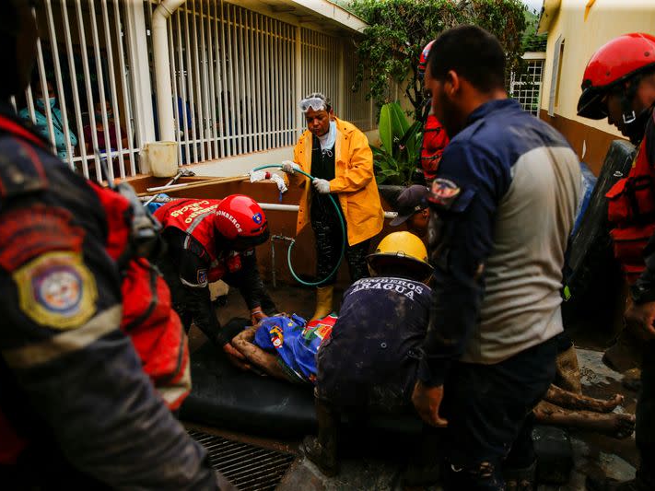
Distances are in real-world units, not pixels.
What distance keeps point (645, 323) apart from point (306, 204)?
10.5 ft

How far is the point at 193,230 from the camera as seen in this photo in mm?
3242

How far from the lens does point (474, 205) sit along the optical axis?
1467 millimetres

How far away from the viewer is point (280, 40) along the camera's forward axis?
26.5 feet

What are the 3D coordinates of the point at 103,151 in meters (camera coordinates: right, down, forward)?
(-2.36, -0.99, 5.24)

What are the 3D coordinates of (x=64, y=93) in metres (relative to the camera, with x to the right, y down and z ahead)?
(-2.54, -1.47, 4.80)

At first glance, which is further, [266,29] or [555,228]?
[266,29]

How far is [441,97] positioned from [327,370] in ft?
4.64

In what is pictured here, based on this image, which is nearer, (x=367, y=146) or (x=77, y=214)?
(x=77, y=214)

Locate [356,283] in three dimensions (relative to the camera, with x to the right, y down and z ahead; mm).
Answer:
(164, 209, 2705)

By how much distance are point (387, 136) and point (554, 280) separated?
596 centimetres

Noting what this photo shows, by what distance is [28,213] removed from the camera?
805 mm

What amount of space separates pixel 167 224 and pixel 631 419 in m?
2.99

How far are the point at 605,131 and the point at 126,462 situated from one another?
18.8 ft

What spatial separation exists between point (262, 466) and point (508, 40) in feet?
32.9

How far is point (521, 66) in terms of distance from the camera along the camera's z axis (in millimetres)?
10768

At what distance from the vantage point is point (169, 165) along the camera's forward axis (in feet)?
17.8

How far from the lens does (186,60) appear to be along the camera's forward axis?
606 cm

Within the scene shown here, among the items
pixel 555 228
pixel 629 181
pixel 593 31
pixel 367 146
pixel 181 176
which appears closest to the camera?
pixel 555 228

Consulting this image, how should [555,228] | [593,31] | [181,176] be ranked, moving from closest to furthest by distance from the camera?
1. [555,228]
2. [181,176]
3. [593,31]

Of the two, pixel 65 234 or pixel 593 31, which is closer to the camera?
pixel 65 234

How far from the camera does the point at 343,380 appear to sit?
239cm

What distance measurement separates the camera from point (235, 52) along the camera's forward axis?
692 centimetres
